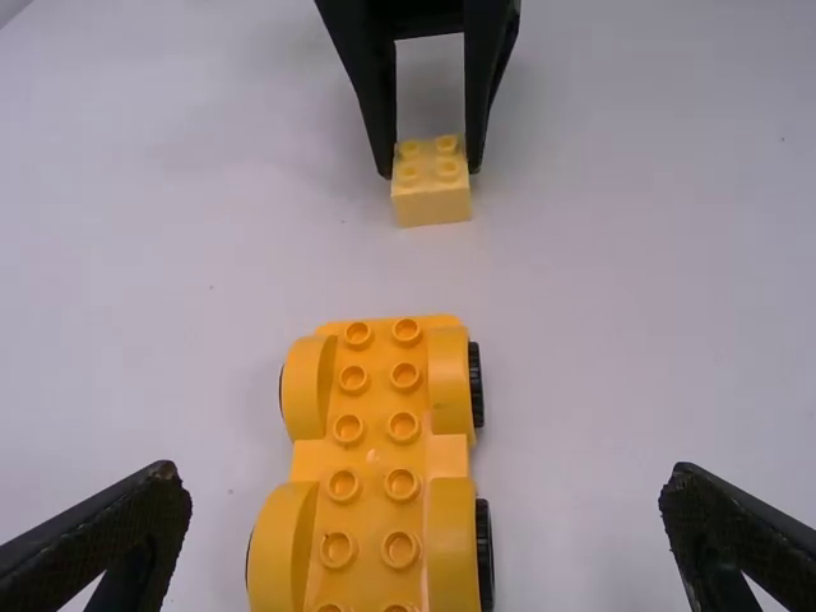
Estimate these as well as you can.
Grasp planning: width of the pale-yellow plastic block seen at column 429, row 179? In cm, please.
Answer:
3.2 cm
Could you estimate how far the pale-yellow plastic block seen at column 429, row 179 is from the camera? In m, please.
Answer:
0.203 m
